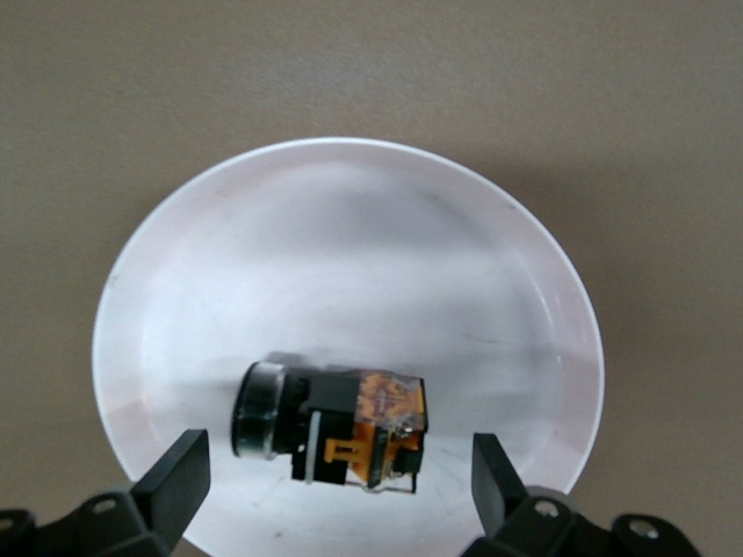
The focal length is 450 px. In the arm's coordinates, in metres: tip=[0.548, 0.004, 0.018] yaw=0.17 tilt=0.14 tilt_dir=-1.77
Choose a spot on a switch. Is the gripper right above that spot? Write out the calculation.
Switch: at (350, 428)
Spot straight below the gripper: (344, 443)
Offset right in the image: about 0.003 m
Offset up in the image: about 0.012 m
Image right, in the arm's axes = (cos(yaw), sin(yaw)) = (cos(0.17), sin(0.17)) = (0.986, 0.169)
Image up, in the arm's axes = (-sin(yaw), cos(yaw)) = (-0.169, 0.986)
Move = offset right * image right + offset up * image up = 0.003 * (0.986, 0.169) + 0.012 * (-0.169, 0.986) = (0.001, 0.012) m
Goal = tip + move = (0.548, 0.004) + (0.001, 0.012) = (0.549, 0.016) m
Length of the move = sqrt(0.001^2 + 0.012^2) = 0.012 m
Lined up (within 0.02 m)? 0.012 < 0.02, so yes
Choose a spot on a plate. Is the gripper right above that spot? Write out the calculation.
Plate: at (350, 244)
Spot straight below the gripper: (344, 443)
Offset right in the image: about 0.002 m
Offset up in the image: about 0.070 m
Image right, in the arm's axes = (cos(yaw), sin(yaw)) = (cos(0.17), sin(0.17)) = (0.986, 0.169)
Image up, in the arm's axes = (-sin(yaw), cos(yaw)) = (-0.169, 0.986)
Move = offset right * image right + offset up * image up = 0.002 * (0.986, 0.169) + 0.070 * (-0.169, 0.986) = (-0.010, 0.069) m
Goal = tip + move = (0.548, 0.004) + (-0.010, 0.069) = (0.538, 0.073) m
Length of the move = sqrt((-0.010)^2 + 0.069^2) = 0.070 m
Lined up (within 0.02 m)? 0.070 >= 0.02, so no
